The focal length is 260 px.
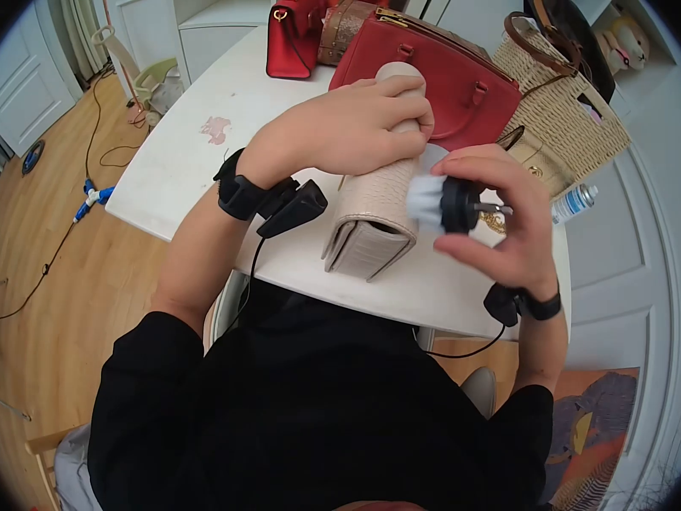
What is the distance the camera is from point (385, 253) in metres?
0.22

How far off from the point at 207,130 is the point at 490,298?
0.46 metres

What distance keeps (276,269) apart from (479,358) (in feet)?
3.95

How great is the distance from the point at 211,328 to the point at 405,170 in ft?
1.62

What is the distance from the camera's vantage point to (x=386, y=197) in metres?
0.18

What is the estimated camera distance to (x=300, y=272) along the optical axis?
0.32 metres

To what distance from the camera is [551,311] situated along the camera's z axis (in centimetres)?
20.2

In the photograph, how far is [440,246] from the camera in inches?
6.50

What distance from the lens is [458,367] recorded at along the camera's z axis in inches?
44.03

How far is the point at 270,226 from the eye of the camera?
9.37 inches

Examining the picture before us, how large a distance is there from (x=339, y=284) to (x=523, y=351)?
29.5 centimetres

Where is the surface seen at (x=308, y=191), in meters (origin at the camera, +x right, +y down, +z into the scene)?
(-0.026, -0.053, 0.214)

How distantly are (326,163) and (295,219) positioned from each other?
68 mm

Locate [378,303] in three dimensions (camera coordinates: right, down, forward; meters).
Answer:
(0.048, 0.061, 0.326)

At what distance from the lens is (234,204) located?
0.615ft

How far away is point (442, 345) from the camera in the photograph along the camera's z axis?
46.18 inches

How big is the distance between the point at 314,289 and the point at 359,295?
2.22 inches

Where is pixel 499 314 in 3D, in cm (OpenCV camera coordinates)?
(16.9, 6.2, 23.7)
